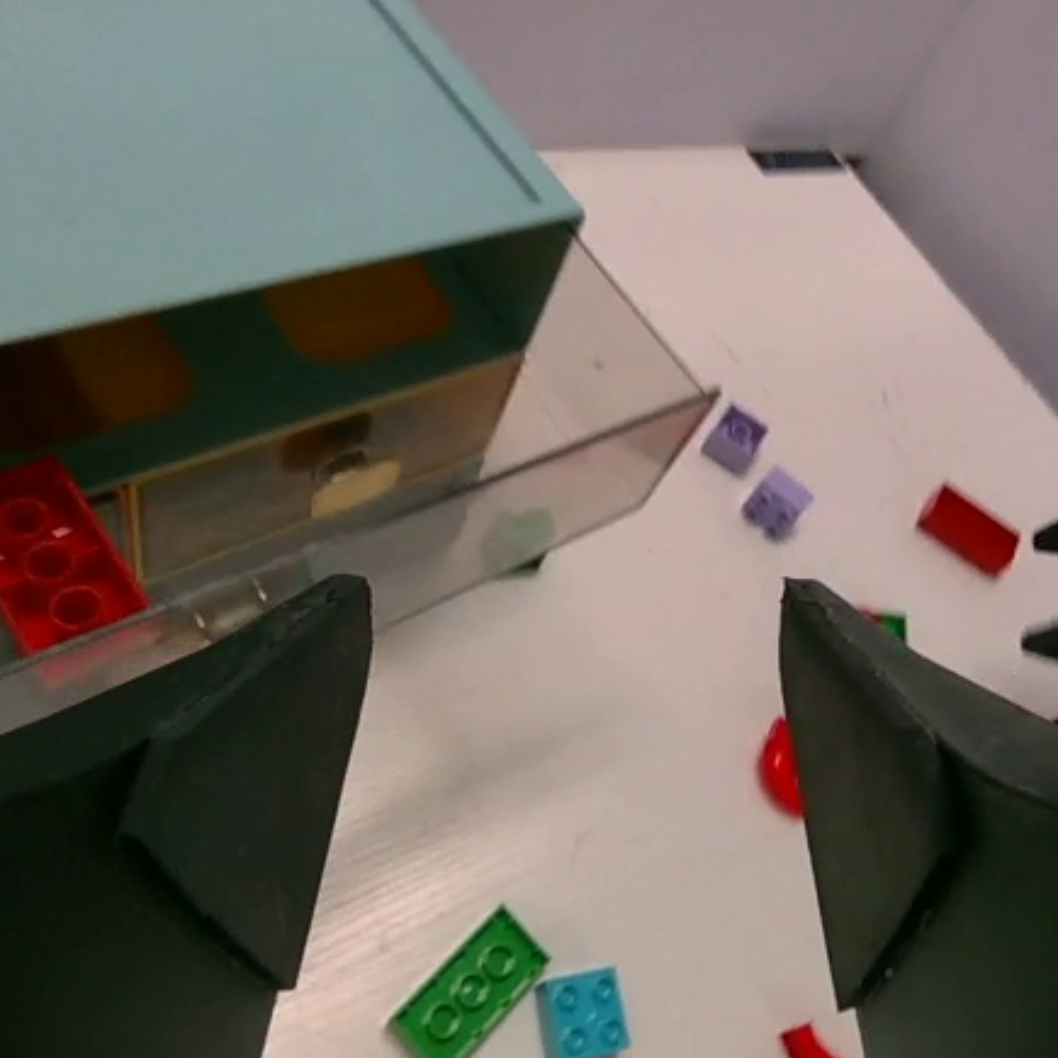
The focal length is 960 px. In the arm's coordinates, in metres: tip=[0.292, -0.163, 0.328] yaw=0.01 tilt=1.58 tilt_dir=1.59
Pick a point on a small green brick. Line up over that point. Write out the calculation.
Small green brick: at (463, 1003)
Going straight down, the gripper lands at: (311, 1005)
Gap right in the image ≈ 0.059 m
Gap up in the image ≈ 0.004 m
Image right, in the arm's axes = (cos(yaw), sin(yaw)) = (cos(0.01), sin(0.01)) = (1.000, 0.010)
Image up, in the arm's axes = (-sin(yaw), cos(yaw)) = (-0.010, 1.000)
Move = gap right × image right + gap up × image up = 0.059 × (1.000, 0.010) + 0.004 × (-0.010, 1.000) = (0.059, 0.005) m
Target = tip + move = (0.292, -0.163) + (0.059, 0.005) = (0.351, -0.158) m
Distance to move = √(0.059² + 0.005²) = 0.059 m
Lined up before the move (within 0.02 m)? 0.059 ≥ 0.02, so no
